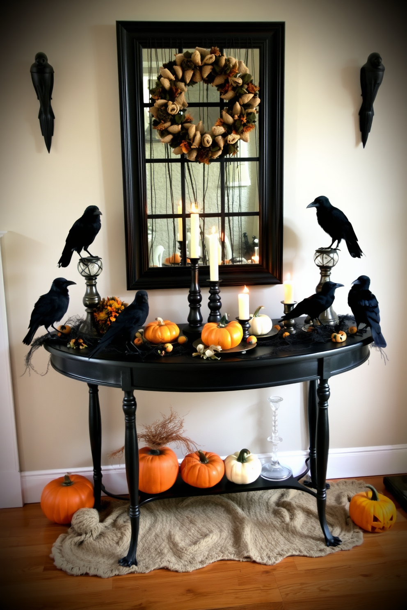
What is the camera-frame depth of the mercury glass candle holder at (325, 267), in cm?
199.8
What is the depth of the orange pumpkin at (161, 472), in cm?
195.5
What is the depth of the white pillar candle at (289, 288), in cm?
198.4
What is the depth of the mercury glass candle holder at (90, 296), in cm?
187.6
